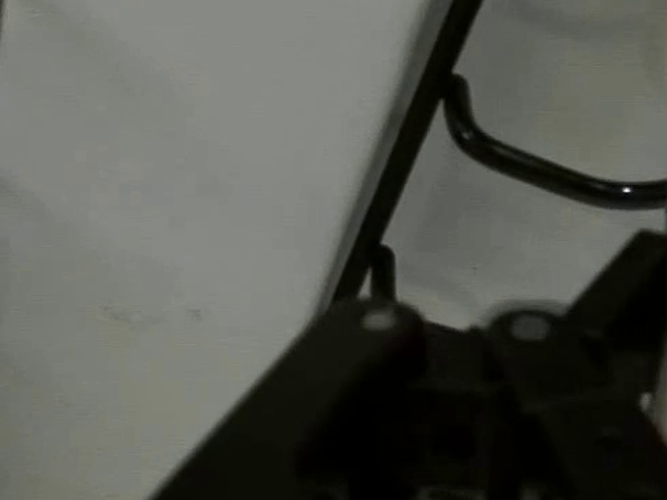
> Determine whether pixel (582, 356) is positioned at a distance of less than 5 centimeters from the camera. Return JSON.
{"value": false}
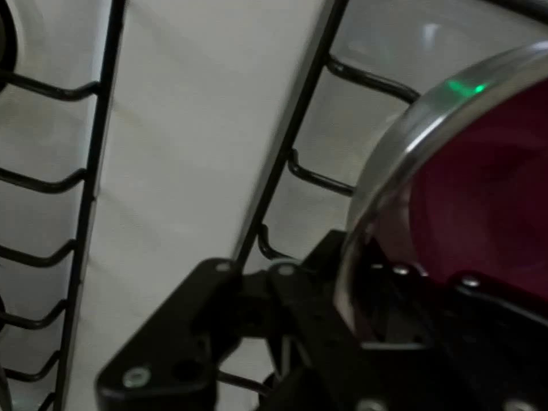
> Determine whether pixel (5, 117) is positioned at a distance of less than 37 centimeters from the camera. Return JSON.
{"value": true}
